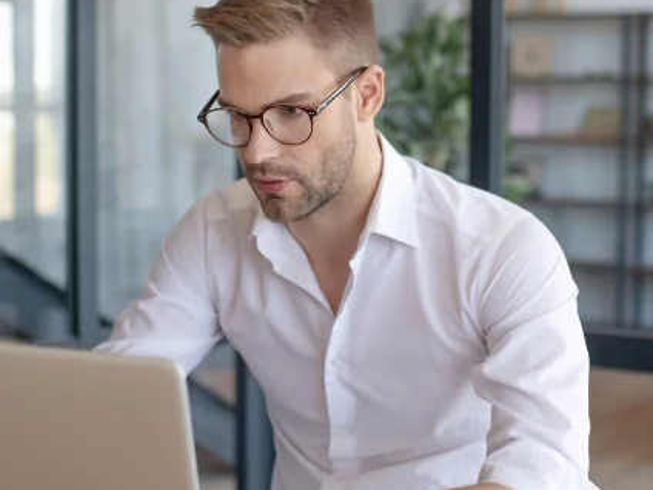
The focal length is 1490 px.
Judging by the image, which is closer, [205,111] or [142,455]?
[142,455]

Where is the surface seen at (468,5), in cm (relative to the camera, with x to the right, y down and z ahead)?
(33, -56, 355)

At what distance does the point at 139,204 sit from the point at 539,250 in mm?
1504

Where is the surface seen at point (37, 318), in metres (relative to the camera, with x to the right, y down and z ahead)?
(-0.63, 0.16, 3.22)

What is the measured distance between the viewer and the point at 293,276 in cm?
232

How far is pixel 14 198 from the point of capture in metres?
3.16

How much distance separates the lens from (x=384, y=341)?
2.29 metres

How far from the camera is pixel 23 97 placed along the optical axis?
3157 millimetres

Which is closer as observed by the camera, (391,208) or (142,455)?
(142,455)

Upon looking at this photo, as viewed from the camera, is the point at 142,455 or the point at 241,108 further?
the point at 241,108

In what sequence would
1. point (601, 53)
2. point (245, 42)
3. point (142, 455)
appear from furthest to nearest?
point (601, 53)
point (245, 42)
point (142, 455)

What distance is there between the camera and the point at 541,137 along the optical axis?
3533 millimetres

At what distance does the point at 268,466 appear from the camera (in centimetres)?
380

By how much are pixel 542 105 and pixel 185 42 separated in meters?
0.86

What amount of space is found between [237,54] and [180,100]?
1496mm

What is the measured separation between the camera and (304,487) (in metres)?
2.43

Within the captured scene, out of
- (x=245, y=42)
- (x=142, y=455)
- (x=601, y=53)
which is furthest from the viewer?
(x=601, y=53)

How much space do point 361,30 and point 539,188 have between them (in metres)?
1.40

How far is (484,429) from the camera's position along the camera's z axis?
2311mm

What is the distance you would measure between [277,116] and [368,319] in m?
0.36

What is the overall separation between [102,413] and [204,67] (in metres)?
2.39

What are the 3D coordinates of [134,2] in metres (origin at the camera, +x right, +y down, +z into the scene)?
(-0.44, -0.55, 3.39)

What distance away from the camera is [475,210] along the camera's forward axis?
2.27m
